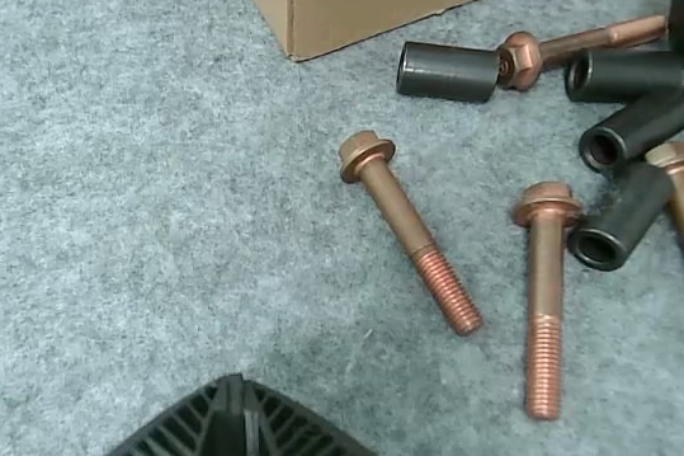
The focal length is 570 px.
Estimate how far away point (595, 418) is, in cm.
17.0
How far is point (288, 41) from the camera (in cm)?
21.8
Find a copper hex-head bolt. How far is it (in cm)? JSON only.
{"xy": [364, 154], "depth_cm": 19.2}
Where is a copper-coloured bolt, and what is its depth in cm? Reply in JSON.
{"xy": [548, 210], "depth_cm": 18.3}
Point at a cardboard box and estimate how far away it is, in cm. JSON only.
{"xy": [314, 20], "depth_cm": 20.9}
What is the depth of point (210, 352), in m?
0.179
